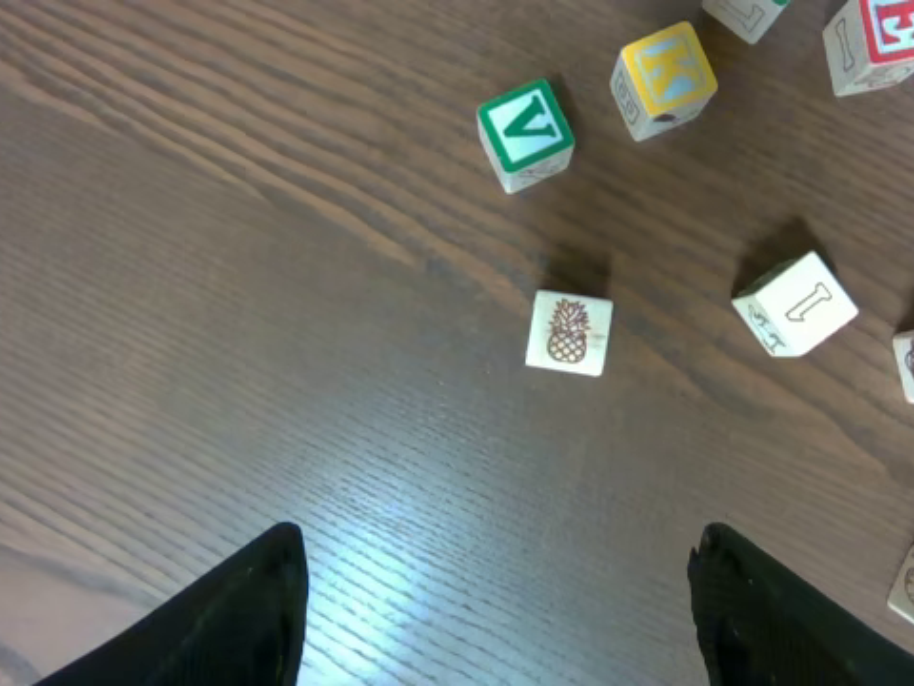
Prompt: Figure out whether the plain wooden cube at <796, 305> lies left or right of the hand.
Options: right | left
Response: right

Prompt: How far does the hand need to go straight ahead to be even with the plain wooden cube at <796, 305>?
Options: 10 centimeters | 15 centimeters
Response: 15 centimeters

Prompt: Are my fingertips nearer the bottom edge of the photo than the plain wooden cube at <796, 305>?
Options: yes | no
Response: yes

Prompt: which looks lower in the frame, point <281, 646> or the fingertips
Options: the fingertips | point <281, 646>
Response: point <281, 646>

